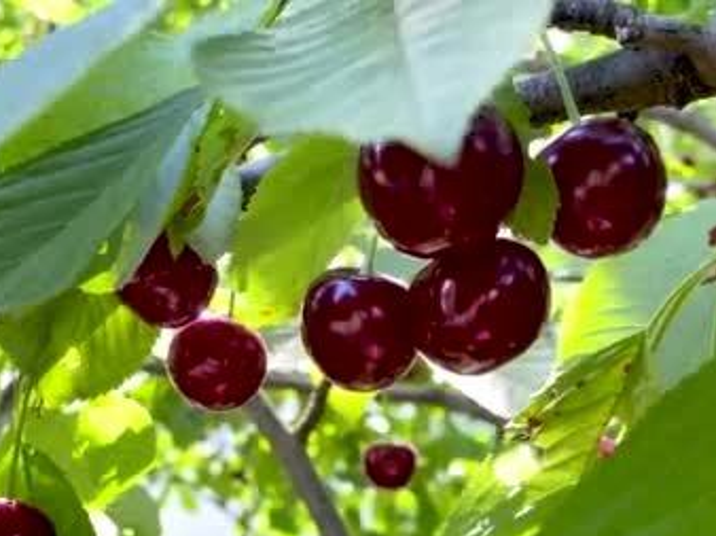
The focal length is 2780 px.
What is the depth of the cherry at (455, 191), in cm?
39.2
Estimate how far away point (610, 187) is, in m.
0.411
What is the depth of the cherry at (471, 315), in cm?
41.2
